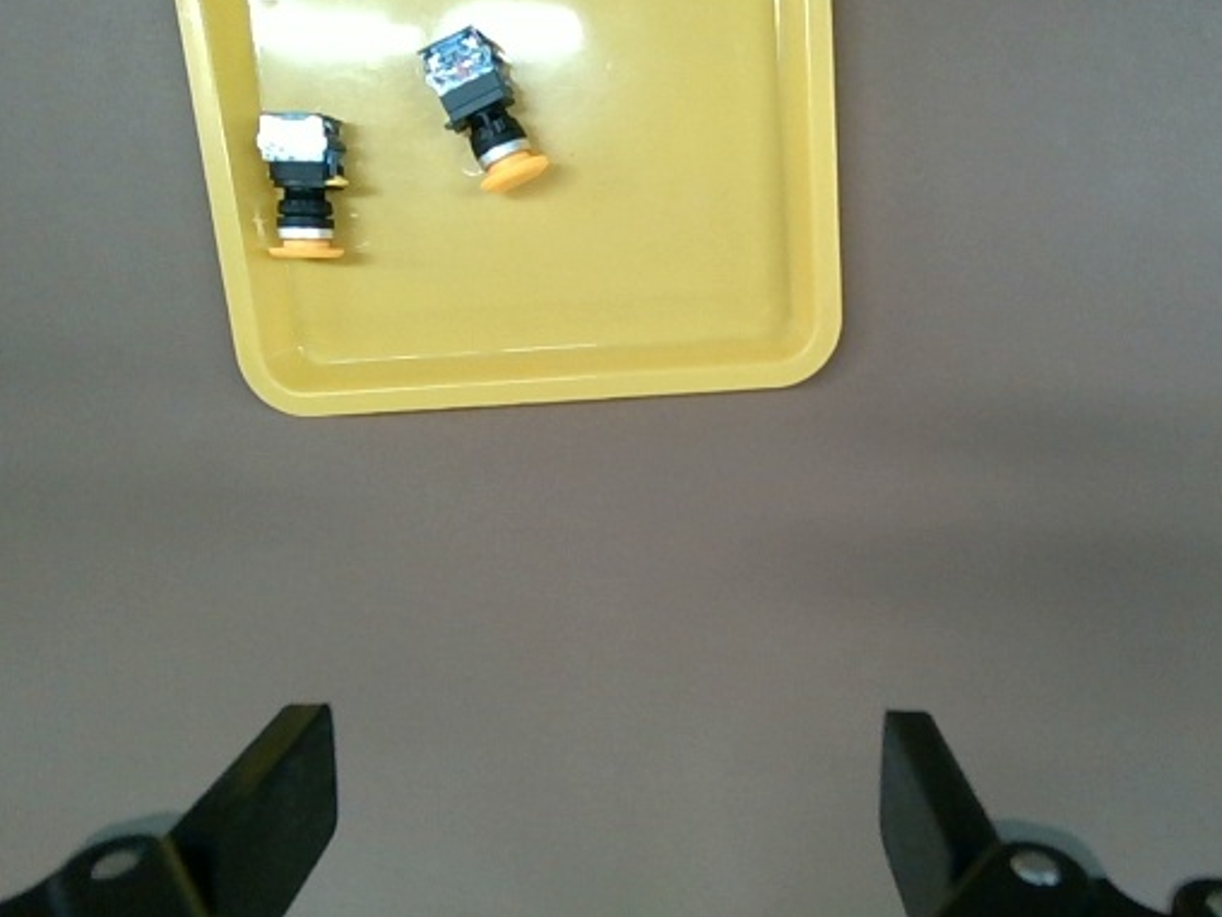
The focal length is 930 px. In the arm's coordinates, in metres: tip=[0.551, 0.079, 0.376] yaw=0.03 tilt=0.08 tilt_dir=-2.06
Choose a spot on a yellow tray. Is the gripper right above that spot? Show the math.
Yellow tray: pixel (629, 217)
Where the gripper would land: (680, 376)
Offset right in the picture: about -0.028 m
Offset up in the picture: about 0.087 m
Picture right, in the arm's axes = (cos(yaw), sin(yaw)) = (cos(0.03), sin(0.03)) = (1.000, 0.030)
Picture up, in the arm's axes = (-sin(yaw), cos(yaw)) = (-0.030, 1.000)
Move = offset right * picture right + offset up * picture up = -0.028 * (1.000, 0.030) + 0.087 * (-0.030, 1.000) = (-0.031, 0.086) m
Target = tip + move = (0.551, 0.079) + (-0.031, 0.086) = (0.520, 0.165) m
Distance to move = sqrt((-0.031)^2 + 0.086^2) = 0.091 m
Lined up (within 0.02 m)? 0.091 >= 0.02, so no
